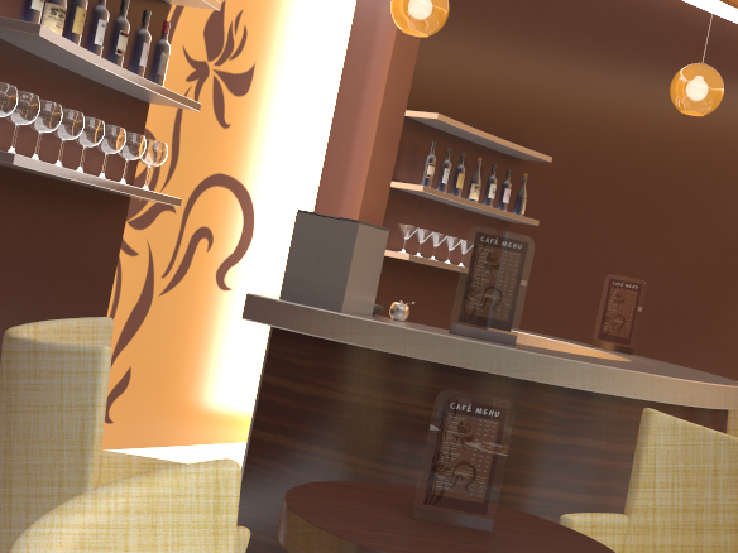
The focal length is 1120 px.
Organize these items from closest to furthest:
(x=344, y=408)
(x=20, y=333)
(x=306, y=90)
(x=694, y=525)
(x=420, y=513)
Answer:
(x=20, y=333) → (x=420, y=513) → (x=694, y=525) → (x=344, y=408) → (x=306, y=90)

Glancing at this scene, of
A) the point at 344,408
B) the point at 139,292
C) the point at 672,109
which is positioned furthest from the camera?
the point at 672,109

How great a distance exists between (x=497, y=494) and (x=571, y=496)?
132cm

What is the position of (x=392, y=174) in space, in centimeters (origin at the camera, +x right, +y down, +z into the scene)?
(15, -62, 689)

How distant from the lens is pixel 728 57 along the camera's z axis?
8854 mm

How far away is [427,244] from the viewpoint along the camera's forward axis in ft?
23.8

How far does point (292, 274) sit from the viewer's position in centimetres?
419

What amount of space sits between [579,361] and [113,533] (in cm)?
300

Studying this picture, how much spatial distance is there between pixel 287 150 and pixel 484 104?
4.46 feet

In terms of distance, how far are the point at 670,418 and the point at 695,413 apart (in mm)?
975

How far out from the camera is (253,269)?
7.13m

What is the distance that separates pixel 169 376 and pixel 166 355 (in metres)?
0.15

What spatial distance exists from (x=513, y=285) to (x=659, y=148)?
4869 mm

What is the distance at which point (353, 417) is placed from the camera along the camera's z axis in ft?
13.1

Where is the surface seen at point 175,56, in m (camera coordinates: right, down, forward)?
(-1.06, -1.20, 6.21)

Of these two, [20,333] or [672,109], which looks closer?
[20,333]

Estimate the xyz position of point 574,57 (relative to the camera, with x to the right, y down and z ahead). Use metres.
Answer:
(1.48, -1.58, 8.00)

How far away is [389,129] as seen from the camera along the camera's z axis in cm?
695

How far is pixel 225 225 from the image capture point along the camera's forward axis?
6.83m

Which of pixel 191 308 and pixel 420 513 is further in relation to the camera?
pixel 191 308

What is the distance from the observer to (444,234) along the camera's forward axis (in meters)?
7.37

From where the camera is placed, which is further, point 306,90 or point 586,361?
point 306,90

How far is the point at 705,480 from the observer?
345 cm
